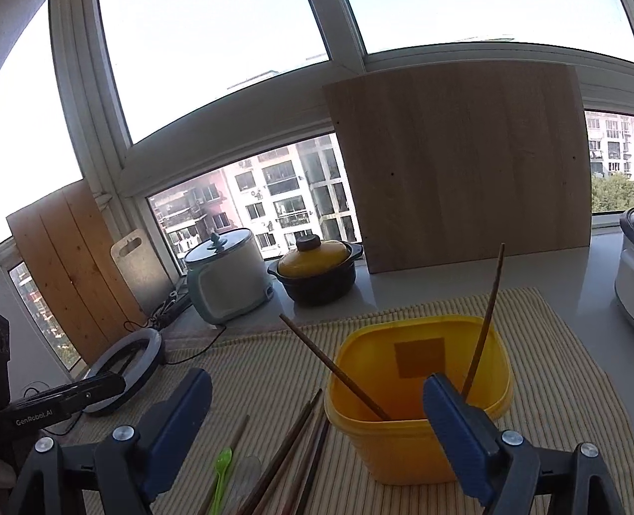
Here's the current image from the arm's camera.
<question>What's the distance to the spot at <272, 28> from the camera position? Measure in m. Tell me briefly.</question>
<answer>0.536 metres, roughly.</answer>
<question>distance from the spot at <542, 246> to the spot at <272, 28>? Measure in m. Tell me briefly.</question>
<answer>roughly 0.754 metres</answer>
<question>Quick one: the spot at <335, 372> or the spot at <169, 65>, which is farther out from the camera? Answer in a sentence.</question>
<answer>It's the spot at <169, 65>.</answer>
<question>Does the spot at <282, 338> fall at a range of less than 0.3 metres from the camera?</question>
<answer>Nope</answer>
